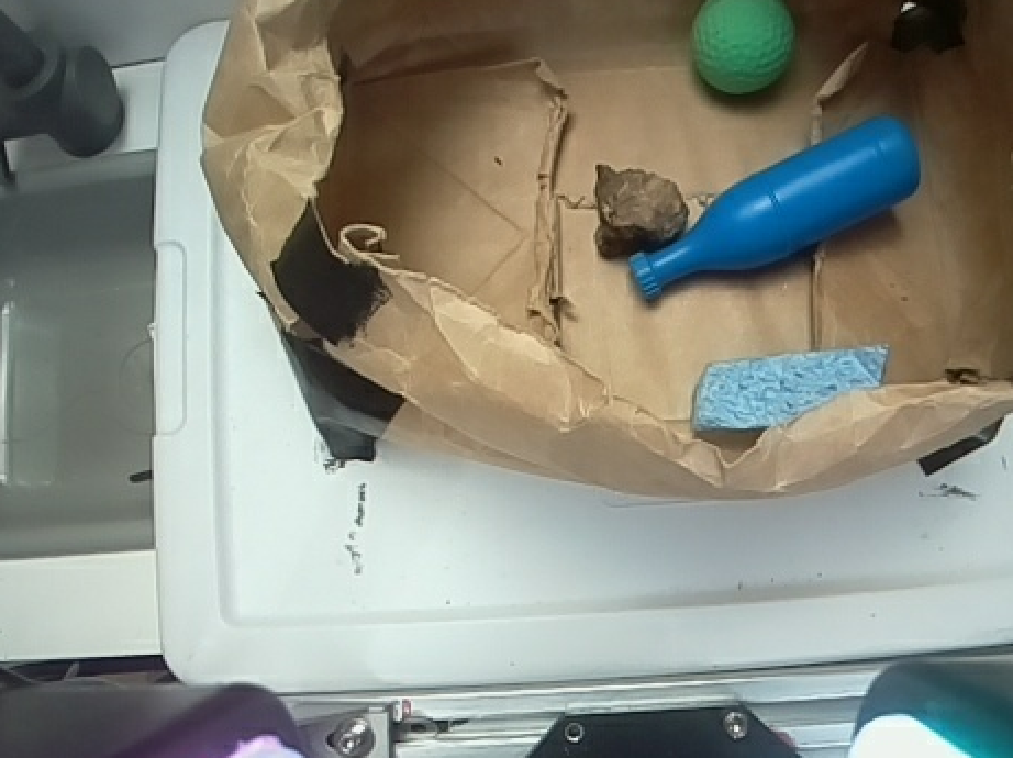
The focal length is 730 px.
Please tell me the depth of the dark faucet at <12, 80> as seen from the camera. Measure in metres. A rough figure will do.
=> Roughly 0.29 metres.
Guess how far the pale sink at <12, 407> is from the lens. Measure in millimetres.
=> Maybe 382 millimetres.
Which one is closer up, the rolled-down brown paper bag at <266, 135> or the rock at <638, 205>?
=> The closer one is the rolled-down brown paper bag.
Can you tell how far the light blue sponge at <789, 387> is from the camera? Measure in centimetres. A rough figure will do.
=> Around 26 centimetres.
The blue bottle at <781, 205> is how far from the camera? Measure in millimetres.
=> It's 262 millimetres away.
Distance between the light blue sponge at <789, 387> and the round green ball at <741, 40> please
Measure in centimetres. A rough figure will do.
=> Approximately 13 centimetres.
